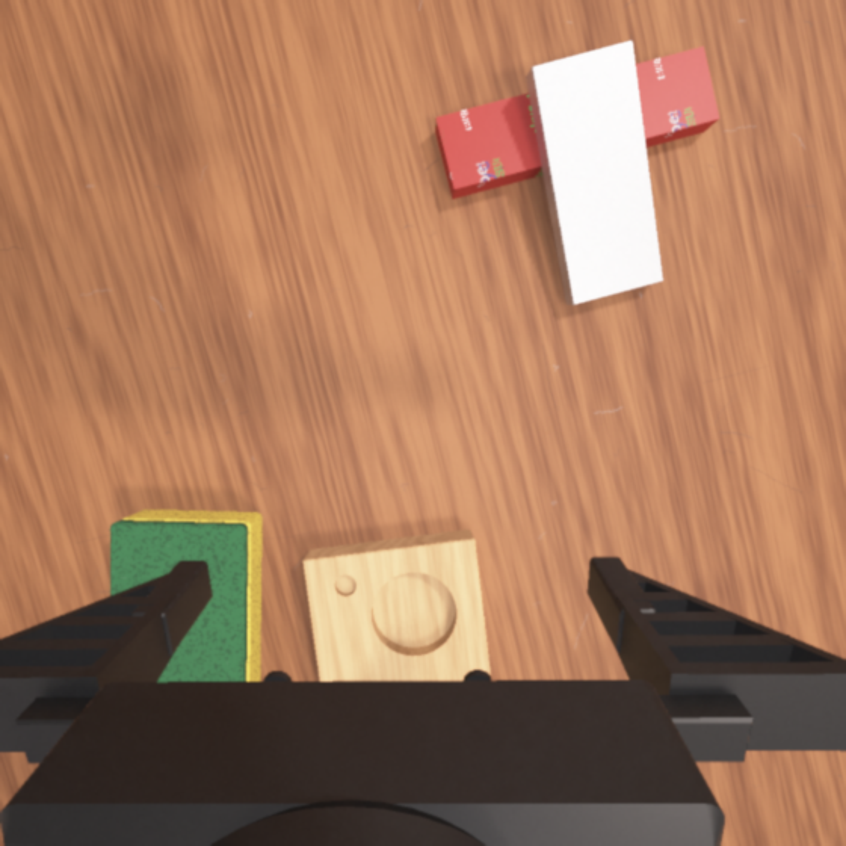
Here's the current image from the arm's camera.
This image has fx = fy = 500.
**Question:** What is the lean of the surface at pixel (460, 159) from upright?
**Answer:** 90°.

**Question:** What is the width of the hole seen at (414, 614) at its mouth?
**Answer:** 3.9 cm.

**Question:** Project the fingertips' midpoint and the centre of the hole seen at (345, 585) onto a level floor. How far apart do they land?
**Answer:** 4.5 cm.

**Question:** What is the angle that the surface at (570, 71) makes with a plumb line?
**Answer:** 79°.

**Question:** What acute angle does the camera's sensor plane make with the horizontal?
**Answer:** 4°.

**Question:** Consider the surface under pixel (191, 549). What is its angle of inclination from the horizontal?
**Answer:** 0°.

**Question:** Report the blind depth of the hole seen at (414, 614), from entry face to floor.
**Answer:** 0.8 cm.

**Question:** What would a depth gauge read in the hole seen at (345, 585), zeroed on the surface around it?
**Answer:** 0.4 cm.

